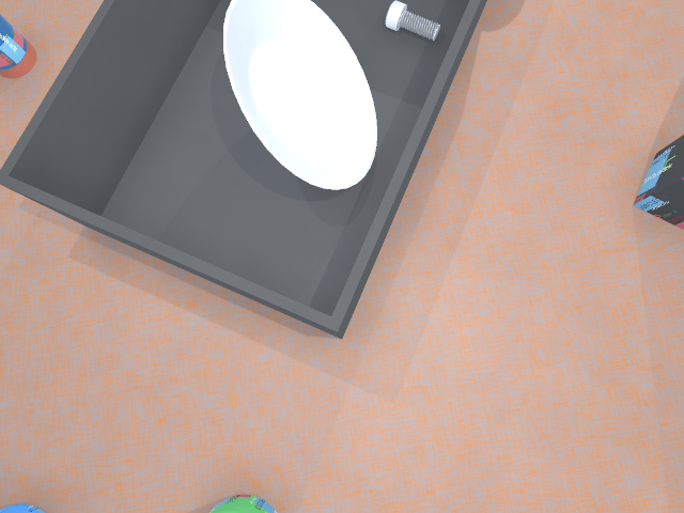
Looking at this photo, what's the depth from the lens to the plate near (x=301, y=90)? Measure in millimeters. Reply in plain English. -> Relative to the camera, the plate near (x=301, y=90) sits at a depth of 416 mm.
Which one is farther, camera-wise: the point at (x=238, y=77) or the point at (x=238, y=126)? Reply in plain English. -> Ranking the point at (x=238, y=77) and the point at (x=238, y=126) by depth, the farther comes out as the point at (x=238, y=126).
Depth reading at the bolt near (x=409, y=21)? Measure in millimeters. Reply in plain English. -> The bolt near (x=409, y=21) has a depth from the camera of 462 mm.
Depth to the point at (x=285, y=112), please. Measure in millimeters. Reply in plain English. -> The range from the camera to the point at (x=285, y=112) is 395 mm.
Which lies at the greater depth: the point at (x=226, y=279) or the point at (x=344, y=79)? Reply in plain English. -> In terms of distance to the camera, between the point at (x=226, y=279) and the point at (x=344, y=79) the larger belongs to the point at (x=344, y=79).
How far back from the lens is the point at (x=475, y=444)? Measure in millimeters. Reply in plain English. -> Looking through the camera, the point at (x=475, y=444) is about 399 mm away.
